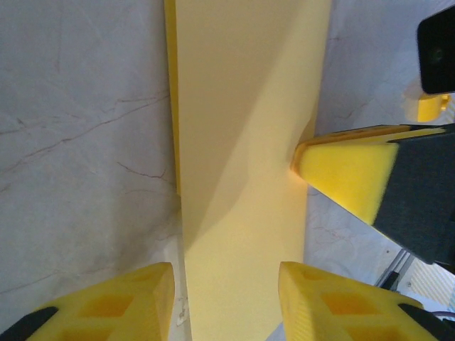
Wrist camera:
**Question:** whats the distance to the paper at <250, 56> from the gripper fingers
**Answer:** 8.1 cm

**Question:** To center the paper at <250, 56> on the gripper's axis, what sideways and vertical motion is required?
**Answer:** right: 1.0 cm and up: 6.5 cm

